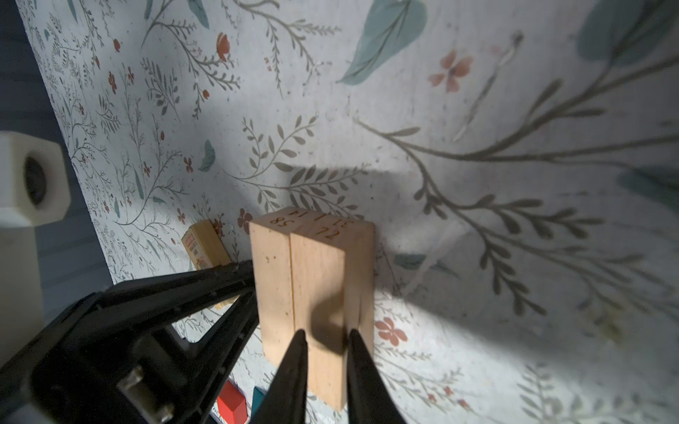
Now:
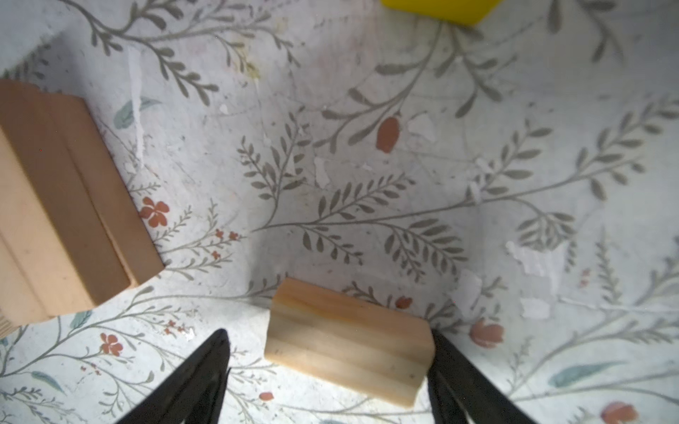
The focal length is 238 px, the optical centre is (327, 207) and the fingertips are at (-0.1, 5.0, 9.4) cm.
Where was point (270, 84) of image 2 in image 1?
[629, 357]
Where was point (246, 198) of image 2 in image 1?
[503, 396]
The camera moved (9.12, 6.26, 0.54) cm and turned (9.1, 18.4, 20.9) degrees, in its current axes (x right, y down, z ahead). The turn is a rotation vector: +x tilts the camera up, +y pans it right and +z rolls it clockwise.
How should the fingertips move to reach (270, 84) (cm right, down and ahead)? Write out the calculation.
In image 1: (629, 357)
Lens distortion: small
Corrected for the turn = (629, 357) rotated by (-9.1, -18.4, -20.9) degrees = (524, 276)
Shift in x = 524 − 270 = 254 px
Pixels from centre = 524 − 327 = 197 px
Depth = (focal length × move right − pixels from centre × move ahead) ÷ shift = (238 × 9.12 − 197 × 0.54) ÷ 254 = (2170.56 − 106.38) ÷ 254 = 2064.18 ÷ 254 = 8.1 cm
Right of the camera ≈ -2.0 cm
Down from the camera ≈ -3.9 cm
Offset = (right, down, depth) − fingertips = (-2.0, -3.9, 8.1) − (-0.1, 5.0, 9.4) = (-1.9, -8.9, -1.3) cm
Between the fingers? no
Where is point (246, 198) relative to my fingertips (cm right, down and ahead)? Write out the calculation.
In image 1: (503, 396)
Lens distortion: small
Corrected for the turn = (503, 396) rotated by (-9.1, -18.4, -20.9) degrees = (471, 358)
Shift in x = 471 − 246 = 225 px
Pixels from centre = 471 − 327 = 144 px
Depth = (focal length × move right − pixels from centre × move ahead) ÷ shift = (238 × 9.12 − 144 × 0.54) ÷ 225 = (2170.56 − 77.76) ÷ 225 = 2092.8 ÷ 225 = 9.3 cm
Right of the camera = (x − centre x) × depth ÷ focal length = (246 − 327) × 9.3 ÷ 238 = -3.2 cm
Down from the camera = (y − centre y) × depth ÷ focal length = (198 − 207) × 9.3 ÷ 238 = -0.4 cm
Offset = (right, down, depth) − fingertips = (-3.2, -0.4, 9.3) − (-0.1, 5.0, 9.4) = (-3.1, -5.4, -0.1) cm
Between the fingers? no
